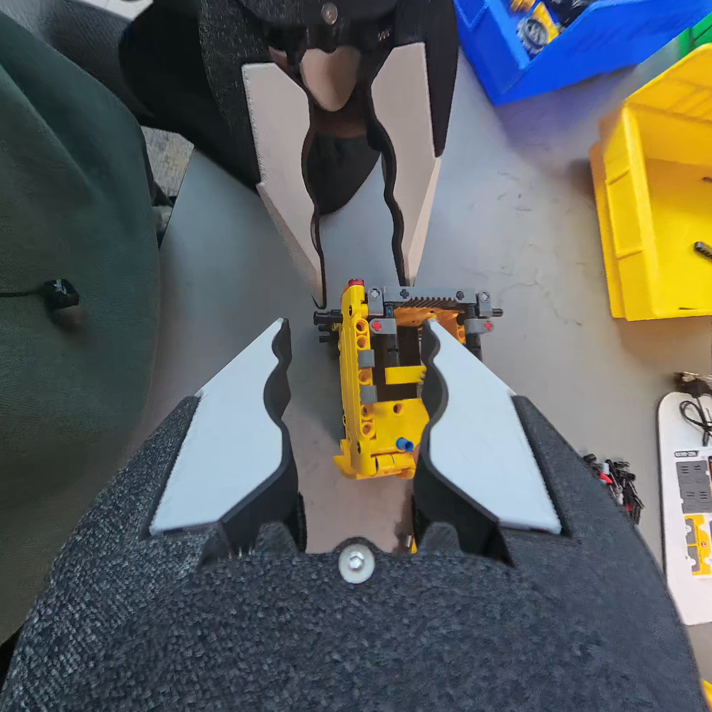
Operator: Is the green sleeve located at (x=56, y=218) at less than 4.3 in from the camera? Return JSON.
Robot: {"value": false}
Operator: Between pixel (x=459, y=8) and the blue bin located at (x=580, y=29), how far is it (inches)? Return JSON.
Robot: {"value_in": 4.5}
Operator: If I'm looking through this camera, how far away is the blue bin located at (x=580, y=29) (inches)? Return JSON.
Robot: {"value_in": 9.6}
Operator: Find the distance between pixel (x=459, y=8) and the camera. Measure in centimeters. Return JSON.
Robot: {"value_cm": 29.3}
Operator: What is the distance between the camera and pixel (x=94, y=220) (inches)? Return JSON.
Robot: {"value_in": 6.6}
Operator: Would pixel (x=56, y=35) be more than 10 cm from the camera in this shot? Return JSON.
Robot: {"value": true}
